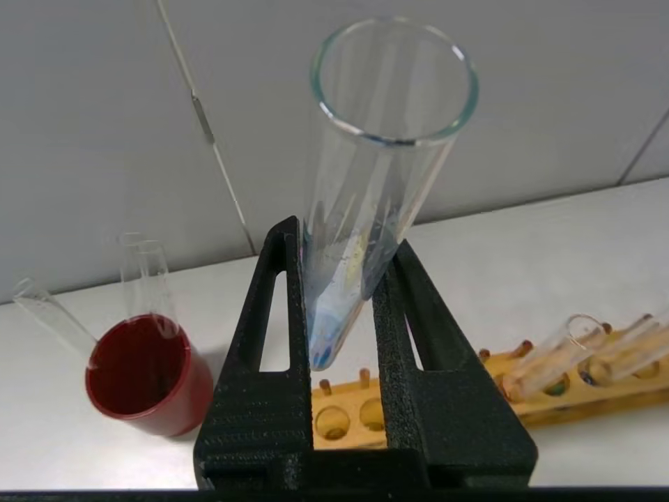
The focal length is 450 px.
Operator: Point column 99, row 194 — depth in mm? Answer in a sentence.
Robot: I'd estimate 378 millimeters.
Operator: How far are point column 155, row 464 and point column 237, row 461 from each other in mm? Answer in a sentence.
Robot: My estimate is 376 millimeters.
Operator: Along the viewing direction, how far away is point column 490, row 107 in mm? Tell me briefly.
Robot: 392 millimeters from the camera.
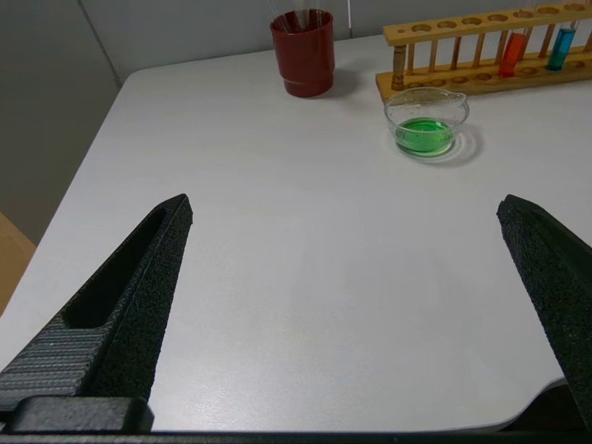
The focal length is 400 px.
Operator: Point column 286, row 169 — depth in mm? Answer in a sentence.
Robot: I'd estimate 443 millimeters.
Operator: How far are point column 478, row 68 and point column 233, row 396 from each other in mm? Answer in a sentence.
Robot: My estimate is 491 millimeters.
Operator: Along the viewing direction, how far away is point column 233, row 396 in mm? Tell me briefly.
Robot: 277 millimeters from the camera.
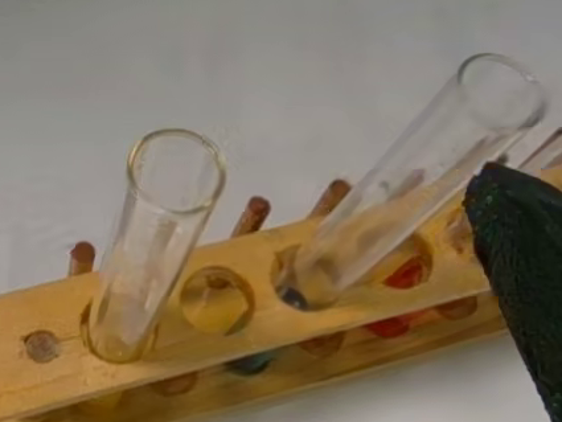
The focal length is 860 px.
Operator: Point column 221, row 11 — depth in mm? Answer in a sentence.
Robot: I'd estimate 426 millimeters.
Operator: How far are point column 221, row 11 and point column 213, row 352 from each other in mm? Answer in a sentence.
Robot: My estimate is 224 millimeters.
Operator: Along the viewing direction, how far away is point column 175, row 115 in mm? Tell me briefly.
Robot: 390 millimeters from the camera.
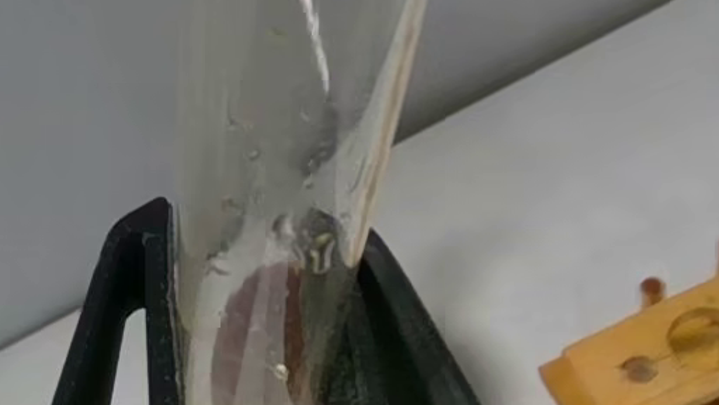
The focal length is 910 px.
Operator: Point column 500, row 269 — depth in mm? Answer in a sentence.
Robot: I'd estimate 461 millimeters.
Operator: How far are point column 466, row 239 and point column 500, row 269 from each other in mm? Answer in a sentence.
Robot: My estimate is 24 millimeters.
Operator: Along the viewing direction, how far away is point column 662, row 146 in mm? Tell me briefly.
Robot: 474 millimeters from the camera.
